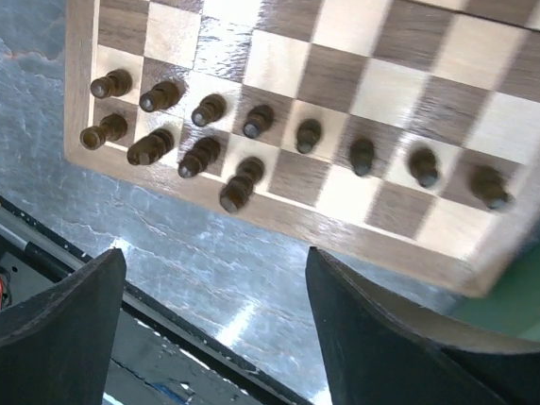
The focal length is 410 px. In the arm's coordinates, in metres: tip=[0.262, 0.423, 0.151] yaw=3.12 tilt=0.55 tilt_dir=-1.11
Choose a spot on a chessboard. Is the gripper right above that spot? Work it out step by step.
Chessboard: at (456, 76)
Going straight down, the gripper lands at: (254, 191)
Offset right in the picture ≈ 0.093 m
Offset up in the picture ≈ 0.056 m
Picture right, in the arm's axes = (cos(yaw), sin(yaw)) = (cos(3.12), sin(3.12)) = (-1.000, 0.022)
Picture up, in the arm's axes = (-sin(yaw), cos(yaw)) = (-0.022, -1.000)
Move = offset right × picture right + offset up × picture up = 0.093 × (-1.000, 0.022) + 0.056 × (-0.022, -1.000) = (-0.094, -0.054) m
Target = tip + move = (0.262, 0.423) + (-0.094, -0.054) = (0.168, 0.369) m
Distance to move = √((-0.094)² + (-0.054)²) = 0.108 m
Lined up (within 0.02 m)? 0.108 ≥ 0.02, so no
